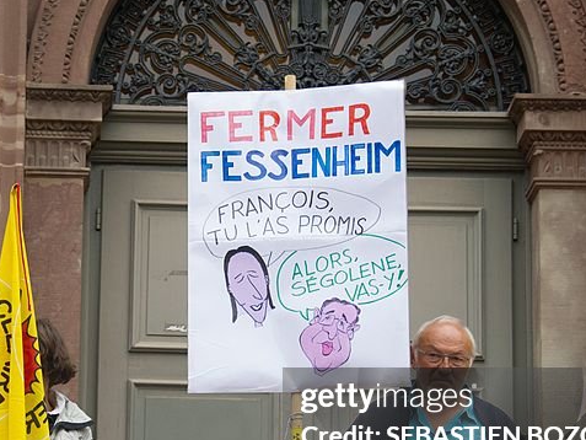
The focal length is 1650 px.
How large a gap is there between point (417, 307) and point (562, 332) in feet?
2.63

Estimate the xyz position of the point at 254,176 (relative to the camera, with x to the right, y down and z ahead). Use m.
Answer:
(-0.14, -0.16, 6.05)

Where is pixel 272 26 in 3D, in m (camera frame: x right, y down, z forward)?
(-0.12, -1.08, 9.33)

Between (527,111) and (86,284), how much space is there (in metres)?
2.55

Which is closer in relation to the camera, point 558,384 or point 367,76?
point 558,384

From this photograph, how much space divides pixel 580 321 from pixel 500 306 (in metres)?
0.49

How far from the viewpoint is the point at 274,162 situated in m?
6.05

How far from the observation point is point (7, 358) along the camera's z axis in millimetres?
5325

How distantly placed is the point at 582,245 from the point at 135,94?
257 cm

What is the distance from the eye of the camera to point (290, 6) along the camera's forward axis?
9332mm

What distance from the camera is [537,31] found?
914cm

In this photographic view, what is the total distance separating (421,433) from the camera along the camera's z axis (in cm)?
560

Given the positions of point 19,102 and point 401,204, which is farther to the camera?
point 19,102

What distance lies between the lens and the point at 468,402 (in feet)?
18.5

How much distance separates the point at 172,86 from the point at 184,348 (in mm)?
1474

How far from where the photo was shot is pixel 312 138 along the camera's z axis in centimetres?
604

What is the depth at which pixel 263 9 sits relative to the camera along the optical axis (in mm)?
9343

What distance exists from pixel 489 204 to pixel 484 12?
108cm

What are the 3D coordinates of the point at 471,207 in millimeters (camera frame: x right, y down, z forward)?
(984, -70, 9281)

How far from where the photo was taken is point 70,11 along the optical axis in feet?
29.2
